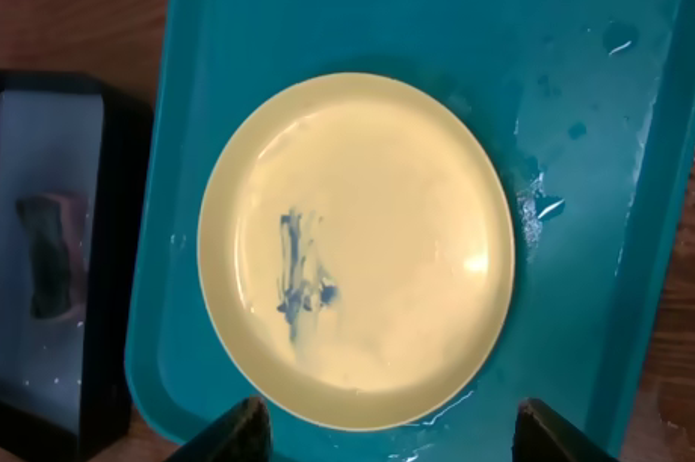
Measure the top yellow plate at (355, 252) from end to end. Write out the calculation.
True span ≈ 18.8 cm
Opposite edges: (355, 74), (355, 429)
Apparent span = 429 − 74 = 355 px
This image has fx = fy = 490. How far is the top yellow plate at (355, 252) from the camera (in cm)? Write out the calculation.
Depth = focal length × true span / apparent span = 490 × 18.8 / 355 = 25.9 cm
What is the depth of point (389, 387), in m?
0.26
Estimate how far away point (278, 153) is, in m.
0.29
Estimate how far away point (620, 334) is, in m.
0.22
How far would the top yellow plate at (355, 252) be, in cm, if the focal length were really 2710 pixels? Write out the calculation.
Depth = focal length × true span / apparent span = 2710 × 18.8 / 355 = 143.5 cm
